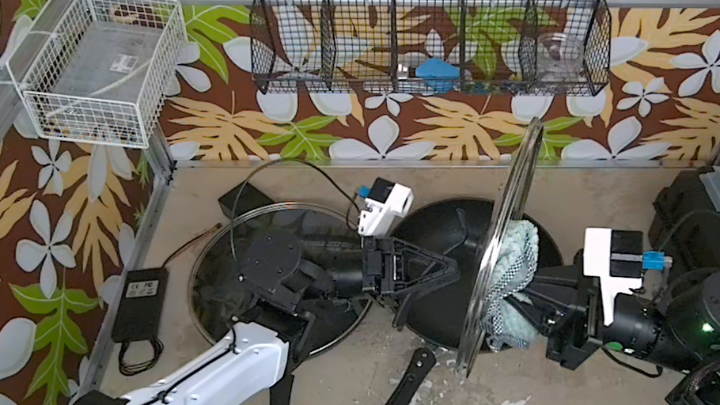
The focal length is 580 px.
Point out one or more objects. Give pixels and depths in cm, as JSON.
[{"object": "black wire basket", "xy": [399, 32], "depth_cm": 99.2}, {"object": "white wire basket", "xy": [101, 68], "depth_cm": 87.3}, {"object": "black power adapter", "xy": [142, 307], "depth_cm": 100.0}]
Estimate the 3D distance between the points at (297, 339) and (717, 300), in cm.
41.2
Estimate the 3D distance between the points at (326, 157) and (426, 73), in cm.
38.1
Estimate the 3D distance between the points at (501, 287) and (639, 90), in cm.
78.5
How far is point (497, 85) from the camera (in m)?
0.97
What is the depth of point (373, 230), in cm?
66.3
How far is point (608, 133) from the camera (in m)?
1.22
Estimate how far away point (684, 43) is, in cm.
104.8
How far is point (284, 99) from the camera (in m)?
1.14
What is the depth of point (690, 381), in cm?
52.4
